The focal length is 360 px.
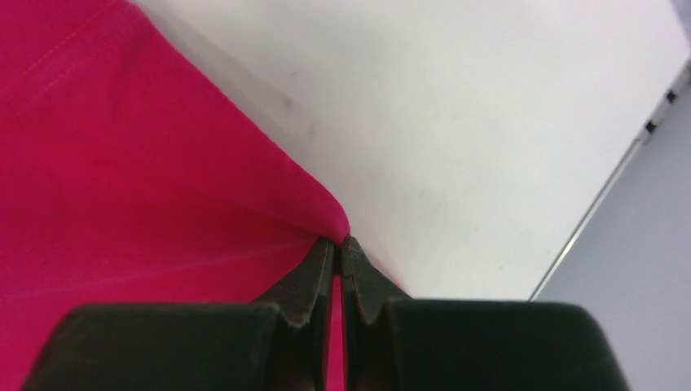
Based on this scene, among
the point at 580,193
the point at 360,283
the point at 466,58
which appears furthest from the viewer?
the point at 580,193

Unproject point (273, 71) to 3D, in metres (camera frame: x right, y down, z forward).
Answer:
(-0.027, -0.048, 0.136)

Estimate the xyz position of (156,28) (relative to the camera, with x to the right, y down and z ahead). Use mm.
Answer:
(-61, -54, 114)

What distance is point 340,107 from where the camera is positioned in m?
0.155

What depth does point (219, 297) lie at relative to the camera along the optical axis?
6.22 inches

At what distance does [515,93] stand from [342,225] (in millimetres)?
125

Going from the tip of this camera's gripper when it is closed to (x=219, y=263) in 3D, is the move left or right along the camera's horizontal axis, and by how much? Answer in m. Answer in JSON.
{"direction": "left", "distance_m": 0.050}

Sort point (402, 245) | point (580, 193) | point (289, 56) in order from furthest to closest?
point (580, 193)
point (402, 245)
point (289, 56)

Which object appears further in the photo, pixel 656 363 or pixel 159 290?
pixel 656 363

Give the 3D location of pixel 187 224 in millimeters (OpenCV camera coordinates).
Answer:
(-61, 12, 138)

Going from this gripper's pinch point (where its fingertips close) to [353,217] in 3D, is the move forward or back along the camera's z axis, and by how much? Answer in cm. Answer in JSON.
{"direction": "forward", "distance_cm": 3.5}

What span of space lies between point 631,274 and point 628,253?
0.064 ft

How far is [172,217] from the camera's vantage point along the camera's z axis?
135 mm

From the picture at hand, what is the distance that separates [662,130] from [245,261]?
396 mm

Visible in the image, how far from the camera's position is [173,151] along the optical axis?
12.4cm

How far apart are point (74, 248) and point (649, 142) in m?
0.447

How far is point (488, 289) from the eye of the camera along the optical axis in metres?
0.274

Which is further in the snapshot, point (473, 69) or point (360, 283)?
point (473, 69)

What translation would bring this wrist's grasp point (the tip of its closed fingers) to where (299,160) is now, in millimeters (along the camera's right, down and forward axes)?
(-16, -33, 8)

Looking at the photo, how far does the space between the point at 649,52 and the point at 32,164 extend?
34.8 centimetres

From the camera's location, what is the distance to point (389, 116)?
6.63 inches

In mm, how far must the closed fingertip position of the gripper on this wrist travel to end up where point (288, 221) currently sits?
22

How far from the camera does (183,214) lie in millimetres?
136

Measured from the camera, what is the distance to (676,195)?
31.1cm

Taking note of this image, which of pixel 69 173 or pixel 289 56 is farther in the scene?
pixel 289 56

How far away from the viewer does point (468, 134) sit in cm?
19.6

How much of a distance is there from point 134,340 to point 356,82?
0.139 m
